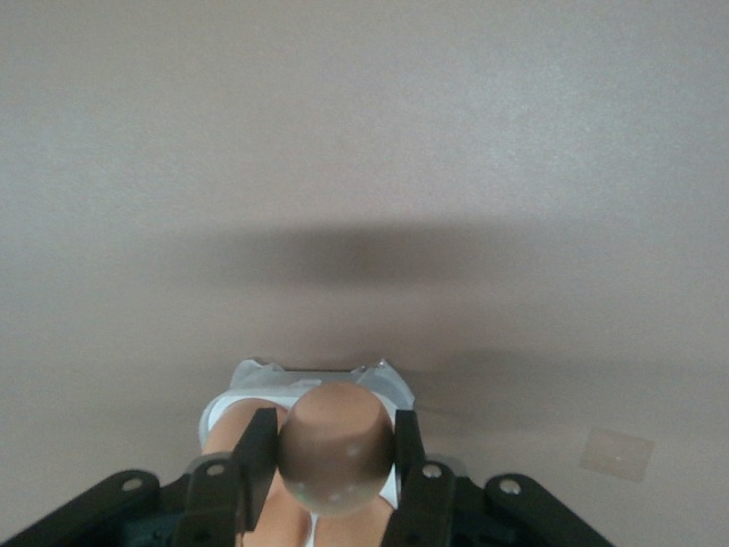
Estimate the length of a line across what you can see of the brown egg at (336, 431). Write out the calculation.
Physical size ~ 4.2 cm
Opposite edges: (336, 383), (336, 515)
Apparent size = 515 - 383 = 132 px
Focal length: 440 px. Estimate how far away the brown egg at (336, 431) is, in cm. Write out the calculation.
Distance from the camera = focal length * physical size / apparent size = 440 * 4.2 / 132 = 14.0 cm
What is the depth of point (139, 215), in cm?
23.4
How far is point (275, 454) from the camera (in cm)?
15.1
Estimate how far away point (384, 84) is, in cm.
20.1
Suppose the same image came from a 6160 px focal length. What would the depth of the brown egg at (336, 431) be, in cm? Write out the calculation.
Distance from the camera = focal length * physical size / apparent size = 6160 * 4.2 / 132 = 196.0 cm
